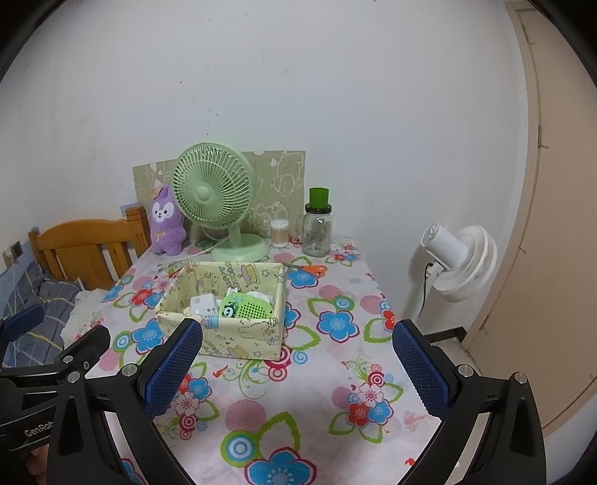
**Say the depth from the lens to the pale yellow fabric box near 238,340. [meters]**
0.317 metres

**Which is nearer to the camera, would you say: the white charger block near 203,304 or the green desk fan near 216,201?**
the white charger block

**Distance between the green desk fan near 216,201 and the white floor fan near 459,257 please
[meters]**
0.742 metres

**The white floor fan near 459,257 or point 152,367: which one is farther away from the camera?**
the white floor fan near 459,257

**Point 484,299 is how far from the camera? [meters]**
1.008 metres

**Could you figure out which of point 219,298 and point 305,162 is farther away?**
point 305,162

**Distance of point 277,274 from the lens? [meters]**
0.436 metres

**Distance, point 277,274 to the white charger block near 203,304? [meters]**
0.150 metres

